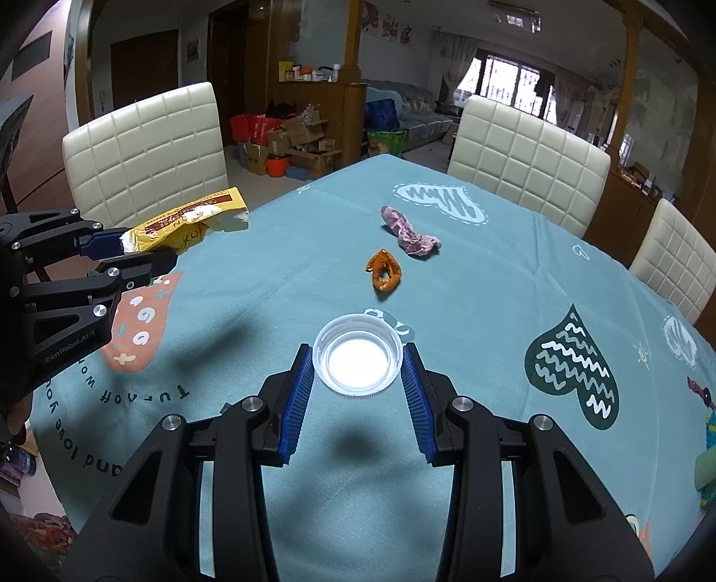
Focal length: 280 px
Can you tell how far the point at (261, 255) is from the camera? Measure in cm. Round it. 30 cm.
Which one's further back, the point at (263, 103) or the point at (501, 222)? The point at (263, 103).
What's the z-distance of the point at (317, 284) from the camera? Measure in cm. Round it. 27 cm.
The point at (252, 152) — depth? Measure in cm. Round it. 222 cm.
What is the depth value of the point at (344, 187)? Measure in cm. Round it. 44 cm.
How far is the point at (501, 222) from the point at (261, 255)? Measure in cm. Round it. 38 cm.
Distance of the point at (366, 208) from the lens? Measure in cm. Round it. 39 cm.
